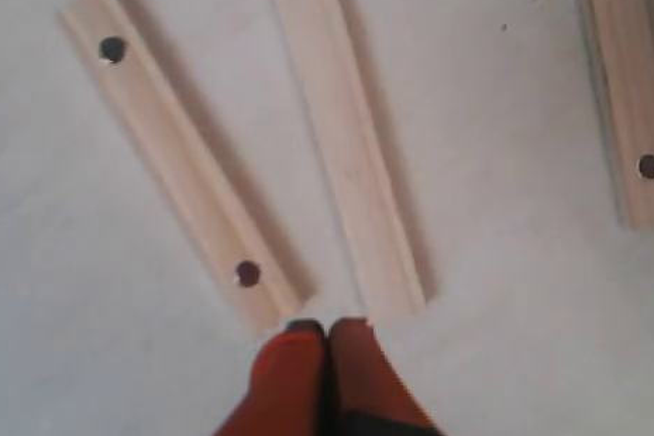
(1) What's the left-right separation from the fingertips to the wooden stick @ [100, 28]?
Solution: 6.6 cm left
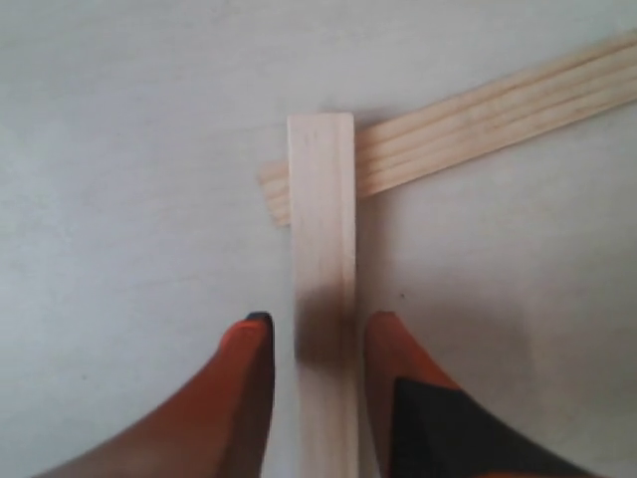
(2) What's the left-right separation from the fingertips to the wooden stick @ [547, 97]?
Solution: 6.2 cm right
